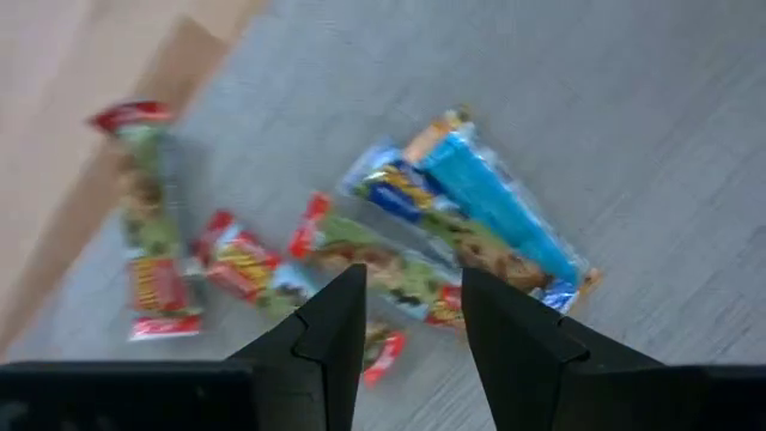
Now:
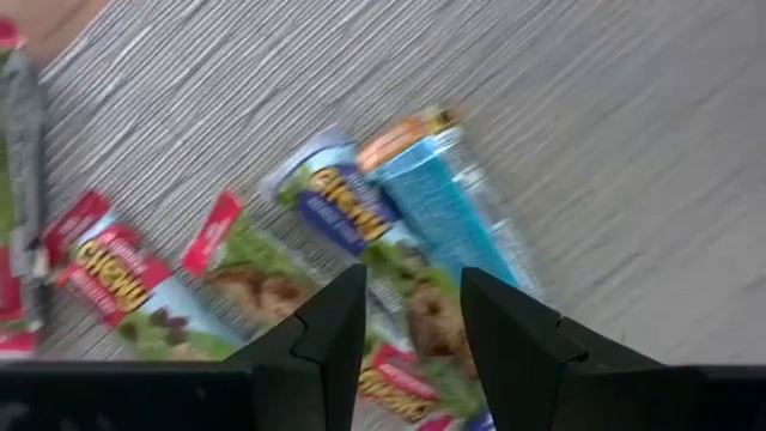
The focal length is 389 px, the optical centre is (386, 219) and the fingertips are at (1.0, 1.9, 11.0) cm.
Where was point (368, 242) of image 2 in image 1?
[422, 211]
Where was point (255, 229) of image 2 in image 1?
[341, 216]
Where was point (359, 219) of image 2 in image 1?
[413, 197]
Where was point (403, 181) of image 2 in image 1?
[439, 166]
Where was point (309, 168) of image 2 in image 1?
[370, 167]
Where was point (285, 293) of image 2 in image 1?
[369, 258]
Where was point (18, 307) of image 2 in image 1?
[181, 299]
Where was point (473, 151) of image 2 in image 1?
[484, 137]
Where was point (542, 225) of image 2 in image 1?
[542, 182]
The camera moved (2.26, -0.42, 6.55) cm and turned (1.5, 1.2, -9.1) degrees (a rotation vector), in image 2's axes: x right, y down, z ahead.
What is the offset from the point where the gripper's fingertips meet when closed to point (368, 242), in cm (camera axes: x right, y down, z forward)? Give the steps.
Same point in image 1: (422, 211)
Lens distortion: small
With the camera's turn undone = (422, 211) rotated by (-1.5, -1.2, 9.1) degrees = (414, 226)
Shift in x = 414 - 368 = 46 px
Pixels from centre = 414 - 386 = 28 px
Depth = (focal length × move right - pixels from centre × move ahead) / shift = (389 × 2.26 - 28 × 6.55) / 46 = (879.14 - 183.4) / 46 = 695.74 / 46 = 15.1 cm
Right of the camera = (x - centre x) × depth / focal length = (368 - 386) × 15.1 / 389 = -0.7 cm
Down from the camera = (y - centre y) × depth / focal length = (242 - 219) × 15.1 / 389 = 0.9 cm
From the fingertips = (right, down, depth) - fingertips = (-0.7, 0.9, 15.1) - (1.0, 1.9, 11.0) = (-1.7, -1.0, 4.1) cm
If I closed now, would that point be between the fingertips? no
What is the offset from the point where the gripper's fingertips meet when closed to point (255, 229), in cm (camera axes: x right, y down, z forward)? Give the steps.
Same point in image 1: (341, 216)
Lens distortion: small
With the camera's turn undone = (341, 216) rotated by (-1.5, -1.2, 9.1) degrees = (333, 218)
Shift in x = 333 - 255 = 78 px
Pixels from centre = 333 - 386 = -53 px
Depth = (focal length × move right - pixels from centre × move ahead) / shift = (389 × 2.26 - (-53) × 6.55) / 78 = (879.14 - (-347.15)) / 78 = 1226.29 / 78 = 15.7 cm
Right of the camera = (x - centre x) × depth / focal length = (255 - 386) × 15.7 / 389 = -5.3 cm
Down from the camera = (y - centre y) × depth / focal length = (229 - 219) × 15.7 / 389 = 0.4 cm
From the fingertips = (right, down, depth) - fingertips = (-5.3, 0.4, 15.7) - (1.0, 1.9, 11.0) = (-6.3, -1.5, 4.7) cm
If I closed now, would that point be between the fingertips? no
